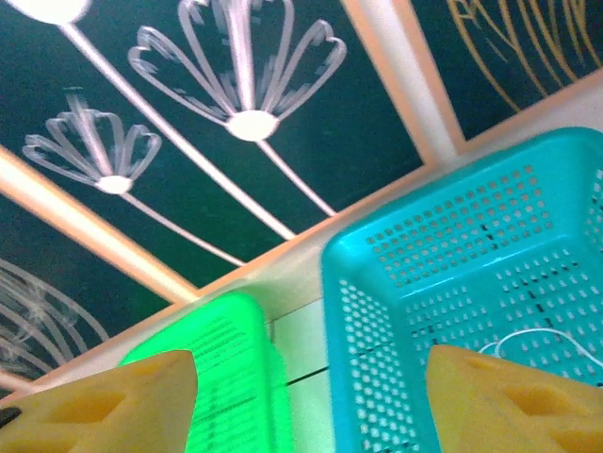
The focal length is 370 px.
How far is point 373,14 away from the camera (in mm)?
282

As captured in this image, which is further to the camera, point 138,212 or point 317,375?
point 317,375

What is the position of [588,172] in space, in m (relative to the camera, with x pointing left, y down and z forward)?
(-0.236, -0.048, 0.303)

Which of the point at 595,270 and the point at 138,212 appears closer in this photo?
the point at 595,270

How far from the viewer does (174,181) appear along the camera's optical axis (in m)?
0.364

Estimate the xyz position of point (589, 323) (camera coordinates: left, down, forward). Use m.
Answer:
(-0.238, 0.077, 0.305)

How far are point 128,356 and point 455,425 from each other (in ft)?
1.648

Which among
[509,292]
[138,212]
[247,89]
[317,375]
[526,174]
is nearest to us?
[247,89]

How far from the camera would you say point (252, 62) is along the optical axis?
29.8 cm

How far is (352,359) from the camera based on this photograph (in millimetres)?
311

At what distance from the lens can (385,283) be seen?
40.6cm

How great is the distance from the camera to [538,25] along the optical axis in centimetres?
29.8

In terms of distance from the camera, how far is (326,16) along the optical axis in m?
0.281

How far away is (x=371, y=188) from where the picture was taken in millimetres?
390

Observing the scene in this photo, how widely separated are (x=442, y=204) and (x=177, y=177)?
258mm

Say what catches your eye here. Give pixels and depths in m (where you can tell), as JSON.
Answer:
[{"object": "white cable", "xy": [542, 329]}, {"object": "teal basket", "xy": [377, 283], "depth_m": 0.401}]

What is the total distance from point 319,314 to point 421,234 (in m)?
0.174

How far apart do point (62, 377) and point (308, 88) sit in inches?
22.69
